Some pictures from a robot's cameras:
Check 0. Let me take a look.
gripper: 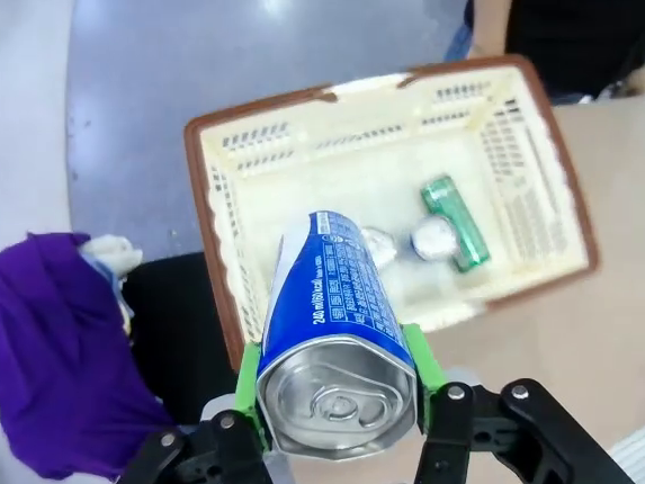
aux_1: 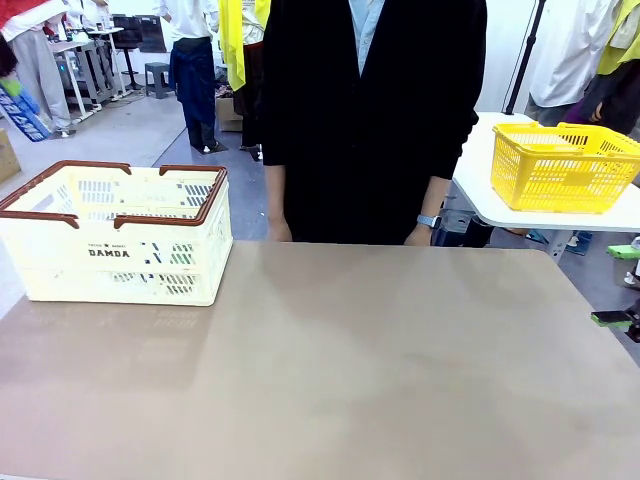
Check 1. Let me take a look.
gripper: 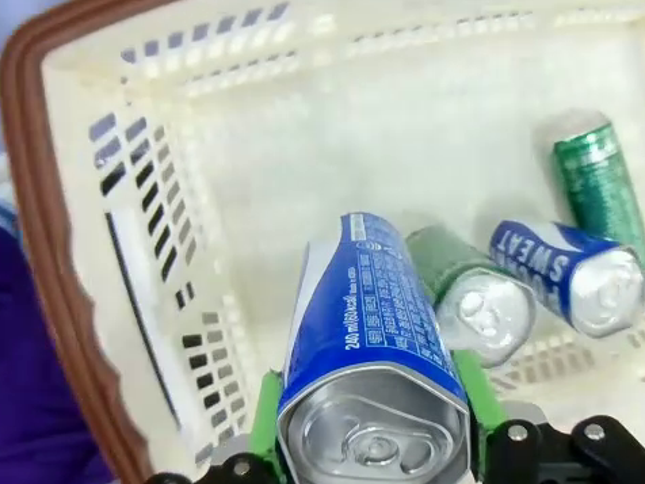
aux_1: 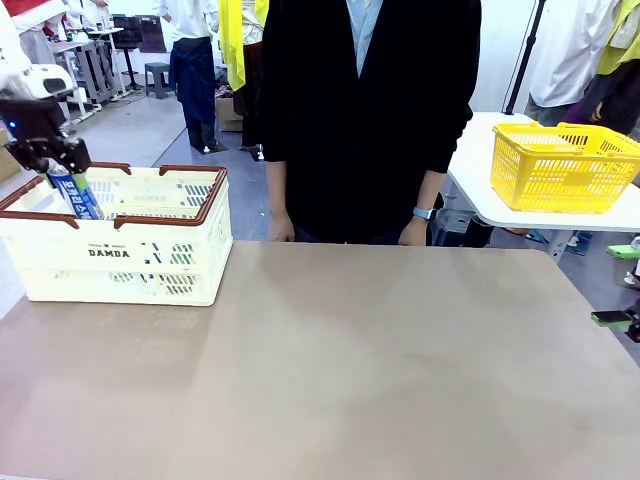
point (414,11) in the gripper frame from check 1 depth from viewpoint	229 millimetres.
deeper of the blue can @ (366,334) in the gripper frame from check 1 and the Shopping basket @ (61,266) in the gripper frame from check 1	The Shopping basket.
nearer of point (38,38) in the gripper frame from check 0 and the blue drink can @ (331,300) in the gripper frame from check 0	The blue drink can @ (331,300) in the gripper frame from check 0.
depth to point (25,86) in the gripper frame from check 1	141 millimetres.
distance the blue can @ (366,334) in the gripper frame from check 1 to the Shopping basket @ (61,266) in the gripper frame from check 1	103 millimetres.
